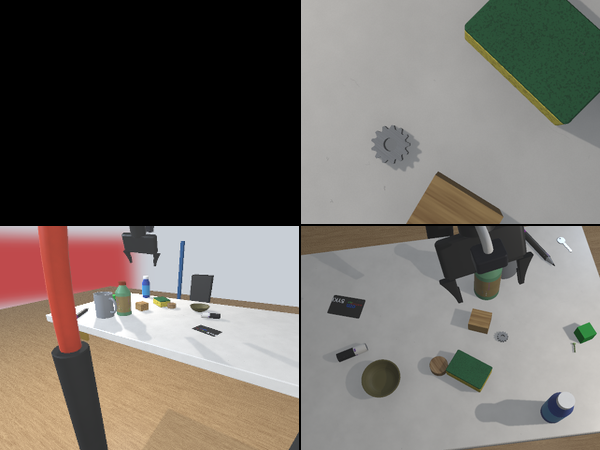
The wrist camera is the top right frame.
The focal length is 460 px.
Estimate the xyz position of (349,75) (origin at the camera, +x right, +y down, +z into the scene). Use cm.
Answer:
(-7.0, -2.5, 31.5)

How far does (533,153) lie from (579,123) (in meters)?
0.04

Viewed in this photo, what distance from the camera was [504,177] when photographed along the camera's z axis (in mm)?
308

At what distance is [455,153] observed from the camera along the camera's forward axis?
0.31 meters

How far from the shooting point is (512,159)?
1.011ft

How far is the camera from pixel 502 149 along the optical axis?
1.013 feet

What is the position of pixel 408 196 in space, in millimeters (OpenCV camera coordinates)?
(-28, 57, 309)

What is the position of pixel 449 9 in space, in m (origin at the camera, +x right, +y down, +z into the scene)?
(0.000, -0.071, 0.316)

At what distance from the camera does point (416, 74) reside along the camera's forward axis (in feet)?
1.03

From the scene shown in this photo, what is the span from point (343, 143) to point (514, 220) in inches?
4.94

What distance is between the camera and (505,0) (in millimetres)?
283

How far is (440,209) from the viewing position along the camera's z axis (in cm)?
27.6

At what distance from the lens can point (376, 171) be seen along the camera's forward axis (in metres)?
0.31

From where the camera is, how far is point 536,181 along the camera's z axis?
0.31m
